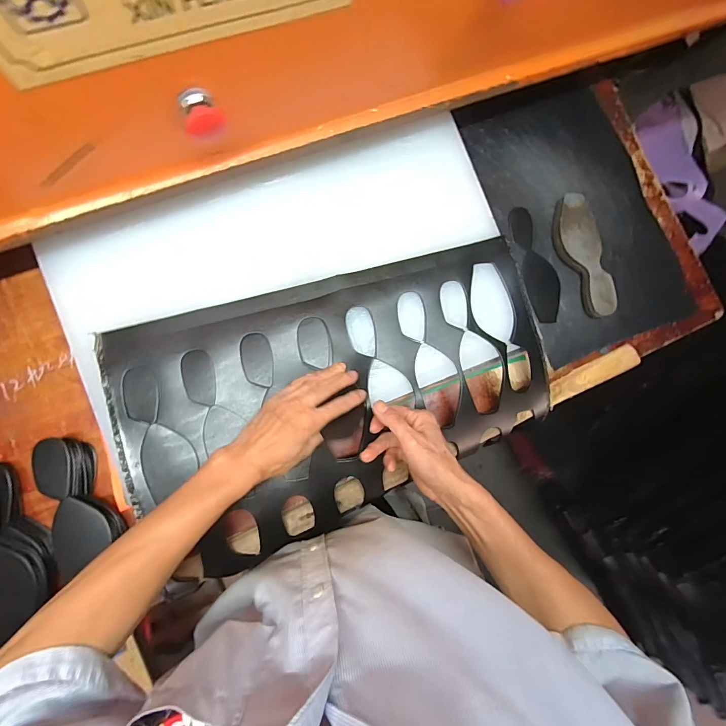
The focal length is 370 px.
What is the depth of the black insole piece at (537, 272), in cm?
60.8
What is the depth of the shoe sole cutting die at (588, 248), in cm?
59.5
